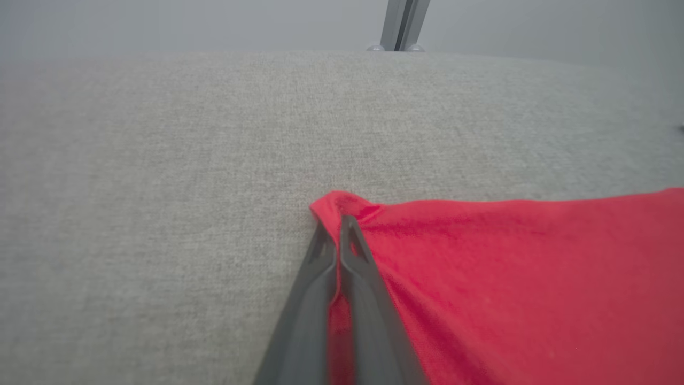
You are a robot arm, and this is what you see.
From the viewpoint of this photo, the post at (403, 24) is 17 inches away.
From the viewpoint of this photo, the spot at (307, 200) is 4 inches away.
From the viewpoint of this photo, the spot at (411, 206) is 4 inches away.
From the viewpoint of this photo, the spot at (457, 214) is 4 inches away.
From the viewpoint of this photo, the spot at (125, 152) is 4 inches away.
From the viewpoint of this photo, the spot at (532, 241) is 4 inches away.
